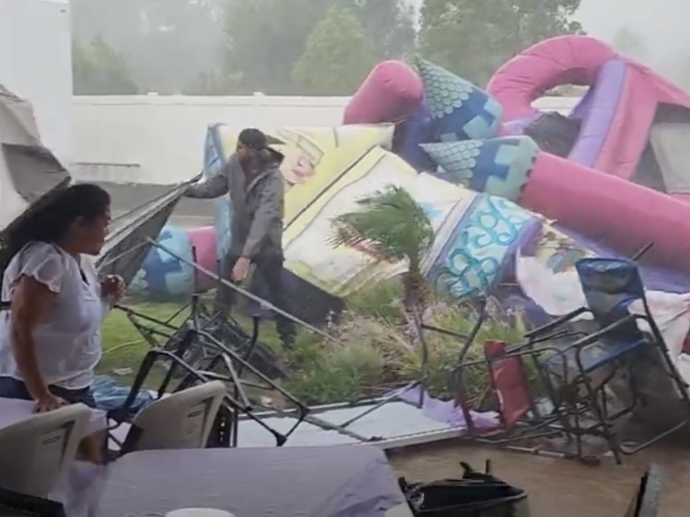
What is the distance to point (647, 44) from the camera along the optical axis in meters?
3.98

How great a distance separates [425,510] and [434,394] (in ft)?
5.24

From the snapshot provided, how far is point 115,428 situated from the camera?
3.16 meters

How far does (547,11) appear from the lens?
4.06 meters

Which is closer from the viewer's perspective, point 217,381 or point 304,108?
point 217,381

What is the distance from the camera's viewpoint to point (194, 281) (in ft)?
14.3

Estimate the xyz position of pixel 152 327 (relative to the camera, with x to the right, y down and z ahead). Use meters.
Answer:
(-0.79, 0.28, 4.34)

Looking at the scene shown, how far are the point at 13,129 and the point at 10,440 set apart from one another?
6.76 feet

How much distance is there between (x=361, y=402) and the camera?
170 inches

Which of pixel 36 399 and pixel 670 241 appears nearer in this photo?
pixel 36 399

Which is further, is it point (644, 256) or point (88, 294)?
point (644, 256)

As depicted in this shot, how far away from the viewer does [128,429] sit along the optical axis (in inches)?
111

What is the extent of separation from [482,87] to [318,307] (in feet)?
3.57

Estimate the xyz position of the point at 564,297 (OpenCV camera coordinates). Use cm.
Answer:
(85, 15, 420)

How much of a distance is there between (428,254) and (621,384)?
88 centimetres

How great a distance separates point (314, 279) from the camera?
14.2 feet

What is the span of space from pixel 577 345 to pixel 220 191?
154 centimetres

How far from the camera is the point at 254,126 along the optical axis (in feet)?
14.2

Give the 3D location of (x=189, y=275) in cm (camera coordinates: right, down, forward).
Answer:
(-64, 7, 437)

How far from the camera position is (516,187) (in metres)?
4.23

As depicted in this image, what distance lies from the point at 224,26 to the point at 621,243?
1.78 metres
